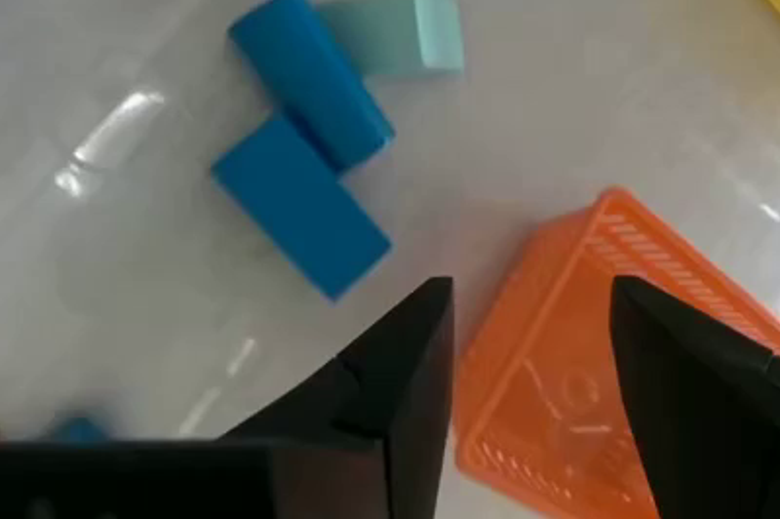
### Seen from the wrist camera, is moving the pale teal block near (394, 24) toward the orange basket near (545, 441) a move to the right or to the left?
right

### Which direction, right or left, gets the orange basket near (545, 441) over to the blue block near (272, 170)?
left

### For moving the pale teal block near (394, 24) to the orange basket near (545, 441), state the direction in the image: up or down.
down

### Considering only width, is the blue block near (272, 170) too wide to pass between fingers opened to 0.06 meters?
no

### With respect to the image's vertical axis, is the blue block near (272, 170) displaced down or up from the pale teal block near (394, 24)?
down

